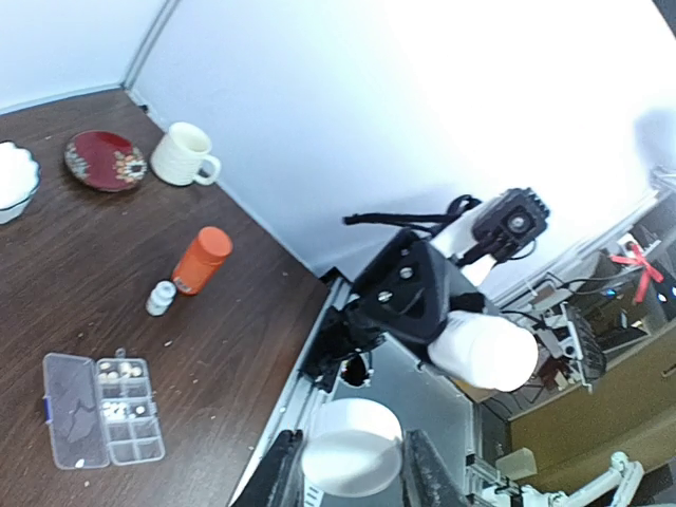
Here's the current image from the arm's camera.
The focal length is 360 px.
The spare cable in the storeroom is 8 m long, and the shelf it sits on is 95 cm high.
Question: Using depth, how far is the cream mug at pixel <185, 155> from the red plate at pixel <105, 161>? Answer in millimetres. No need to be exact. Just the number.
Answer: 153

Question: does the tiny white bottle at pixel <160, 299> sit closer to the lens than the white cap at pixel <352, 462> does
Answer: nope

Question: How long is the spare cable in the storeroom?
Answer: 8 m

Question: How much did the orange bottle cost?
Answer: I can't tell from the photo.

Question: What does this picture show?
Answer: It shows a robot workspace with a few small household items on a dark wooden table and robot arm parts beside it.

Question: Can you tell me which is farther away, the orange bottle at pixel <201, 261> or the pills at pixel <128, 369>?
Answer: orange bottle

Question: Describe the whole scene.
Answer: A dark wooden table against white panels holds a cream mug, a dark red dish, a white bowl, an orange bottle, a tiny white bottle and an open clear compartment box. On the right, a black and white robot arm is next to a white cylinder, and black gripper fingers at the bottom edge have a round white object between them. Cables and other equipment fill the background on the far right.

